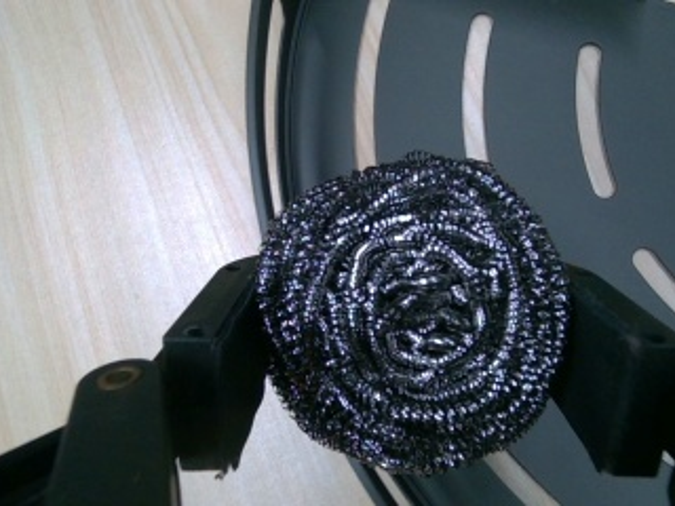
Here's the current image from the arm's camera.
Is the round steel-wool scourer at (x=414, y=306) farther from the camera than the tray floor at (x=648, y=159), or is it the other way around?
tray floor
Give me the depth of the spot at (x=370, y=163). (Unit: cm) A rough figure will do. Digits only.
17
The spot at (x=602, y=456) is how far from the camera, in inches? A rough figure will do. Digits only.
3
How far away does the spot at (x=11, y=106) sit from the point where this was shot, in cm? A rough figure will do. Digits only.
20
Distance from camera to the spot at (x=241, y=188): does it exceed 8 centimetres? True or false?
True
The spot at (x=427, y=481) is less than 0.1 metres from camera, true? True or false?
False
